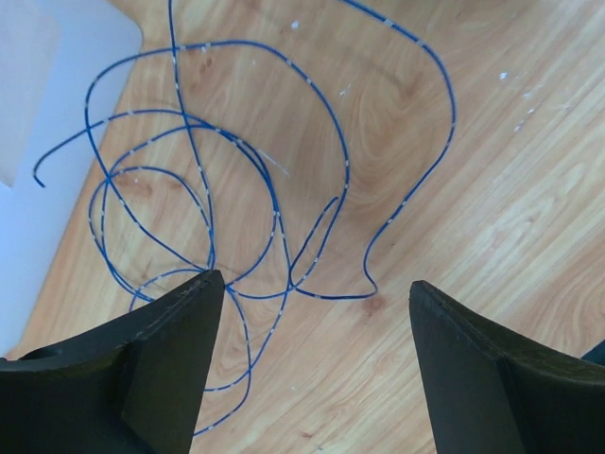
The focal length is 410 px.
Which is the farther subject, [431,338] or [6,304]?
[6,304]

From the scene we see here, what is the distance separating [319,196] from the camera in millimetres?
233

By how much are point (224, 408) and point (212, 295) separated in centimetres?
22.0

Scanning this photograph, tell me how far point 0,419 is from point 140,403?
3.4 cm

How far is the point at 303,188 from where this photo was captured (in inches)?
9.20

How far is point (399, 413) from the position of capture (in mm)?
279

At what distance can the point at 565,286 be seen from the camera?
0.217 m

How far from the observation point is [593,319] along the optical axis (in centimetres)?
22.1

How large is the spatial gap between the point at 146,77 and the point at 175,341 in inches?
7.07

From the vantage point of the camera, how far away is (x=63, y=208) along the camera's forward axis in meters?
0.278

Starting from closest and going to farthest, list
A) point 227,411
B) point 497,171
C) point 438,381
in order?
point 438,381 → point 497,171 → point 227,411

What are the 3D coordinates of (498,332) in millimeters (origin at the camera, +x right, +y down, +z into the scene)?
(45, 24, 92)

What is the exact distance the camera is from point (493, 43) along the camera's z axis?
0.184 m

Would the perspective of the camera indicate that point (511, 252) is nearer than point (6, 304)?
Yes

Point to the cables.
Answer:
[453, 99]

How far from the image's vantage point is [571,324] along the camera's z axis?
0.225 m

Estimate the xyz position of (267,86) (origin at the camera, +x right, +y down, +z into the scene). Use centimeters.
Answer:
(-1.9, -7.4, 21.7)

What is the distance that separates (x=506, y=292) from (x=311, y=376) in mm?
141

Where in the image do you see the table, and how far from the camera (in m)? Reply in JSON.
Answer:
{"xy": [532, 218], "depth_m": 0.208}
